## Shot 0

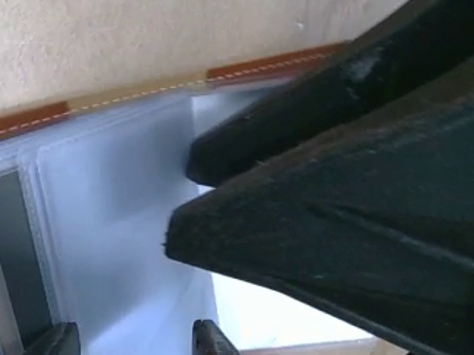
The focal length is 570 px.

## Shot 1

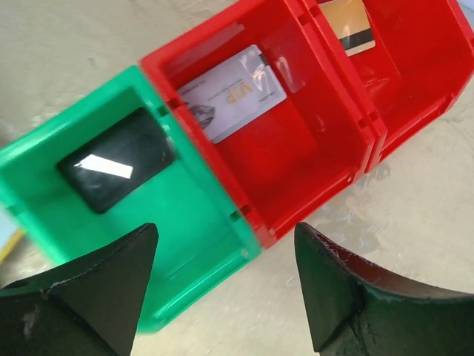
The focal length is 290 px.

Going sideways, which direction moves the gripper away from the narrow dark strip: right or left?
Left.
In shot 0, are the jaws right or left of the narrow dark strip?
Right.
